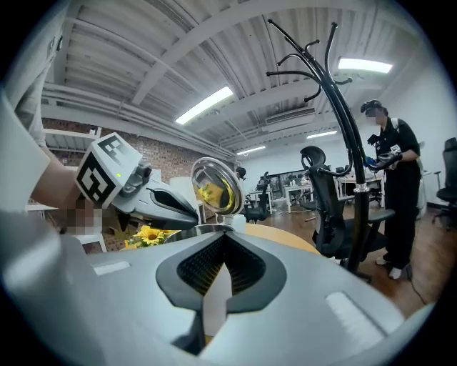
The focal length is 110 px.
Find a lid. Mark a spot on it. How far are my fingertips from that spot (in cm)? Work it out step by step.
Where the fingertips would meet: pixel (221, 229), depth ≈ 10.7 cm
Lid: pixel (218, 187), depth ≈ 19.2 cm
Ahead = object depth - fingertip depth = 19.2 - 10.7 = 8.5 cm
Right of the fingertips ≈ -1.1 cm
Down from the fingertips ≈ -3.7 cm
Distance = √(ahead² + right² + down²) = √(8.5² + (-1.1)² + (-3.7)²) = 9.3 cm
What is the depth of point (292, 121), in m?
2.61
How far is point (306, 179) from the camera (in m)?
2.82
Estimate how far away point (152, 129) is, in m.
2.11
